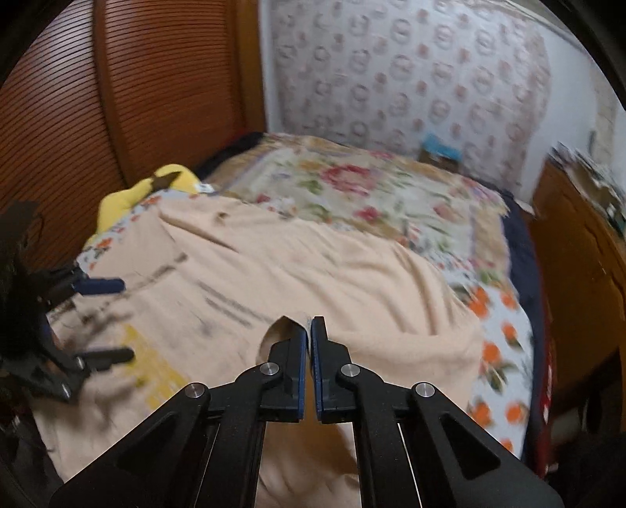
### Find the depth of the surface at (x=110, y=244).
Approximately 32.4 centimeters.

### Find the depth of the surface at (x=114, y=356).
Approximately 13.1 centimeters.

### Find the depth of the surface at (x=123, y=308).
Approximately 22.9 centimeters.

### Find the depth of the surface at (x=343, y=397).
Approximately 6.8 centimeters.

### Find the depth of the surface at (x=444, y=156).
Approximately 140.8 centimeters.

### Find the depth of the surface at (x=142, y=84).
Approximately 57.6 centimeters.

